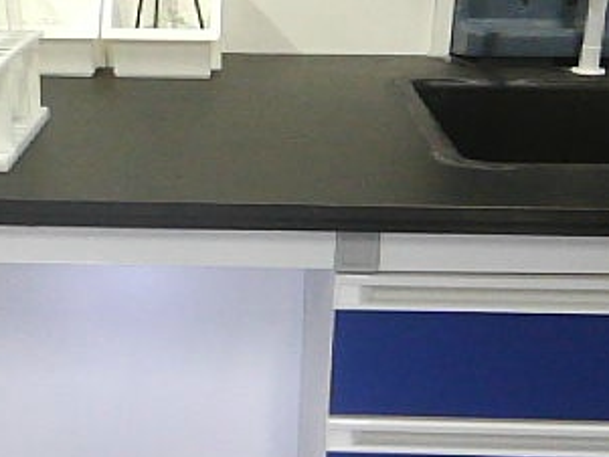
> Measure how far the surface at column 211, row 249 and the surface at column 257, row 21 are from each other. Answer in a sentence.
Measured in 3D, the distance from the surface at column 211, row 249 to the surface at column 257, row 21 is 0.77 m.
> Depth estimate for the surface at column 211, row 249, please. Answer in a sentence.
Relative to the camera, the surface at column 211, row 249 sits at a depth of 0.87 m.
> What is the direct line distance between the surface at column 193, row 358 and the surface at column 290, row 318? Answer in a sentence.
Measured point to point, the surface at column 193, row 358 and the surface at column 290, row 318 are 0.14 m apart.
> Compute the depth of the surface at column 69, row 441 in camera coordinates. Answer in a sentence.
Along the camera's viewing axis, the surface at column 69, row 441 is 1.35 m out.
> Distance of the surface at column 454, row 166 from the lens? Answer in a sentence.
The estimated depth of the surface at column 454, row 166 from the camera is 0.98 m.
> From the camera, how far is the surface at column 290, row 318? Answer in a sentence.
Measured from the camera, the surface at column 290, row 318 is 1.31 m away.
